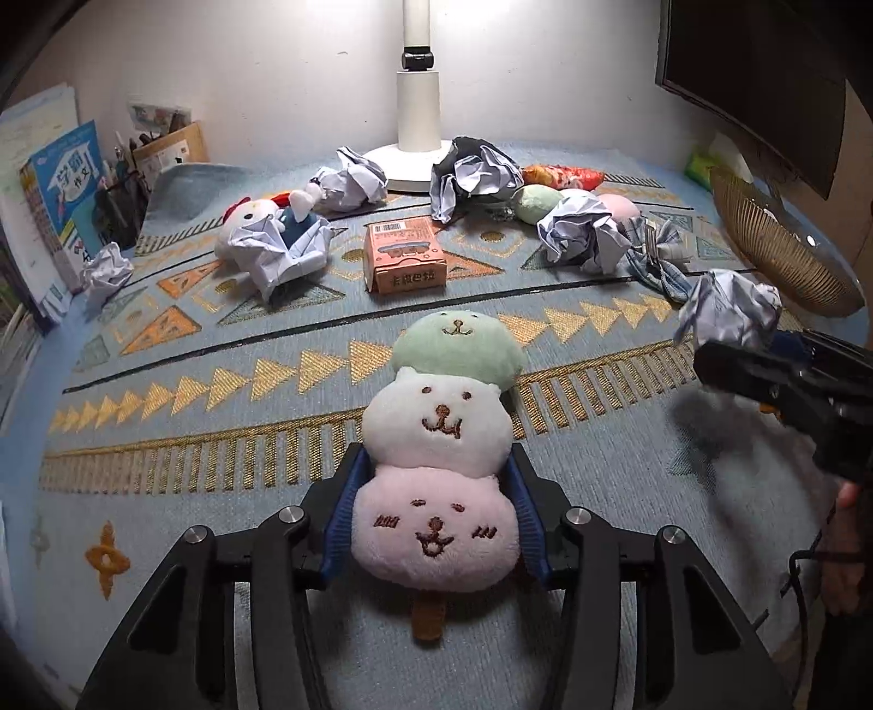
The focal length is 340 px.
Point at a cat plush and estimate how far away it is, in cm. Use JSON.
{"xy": [465, 343], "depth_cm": 11.9}
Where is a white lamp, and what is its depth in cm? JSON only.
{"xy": [407, 161], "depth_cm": 29.9}
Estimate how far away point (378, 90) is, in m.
0.307
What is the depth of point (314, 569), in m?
0.062
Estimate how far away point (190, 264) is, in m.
0.231
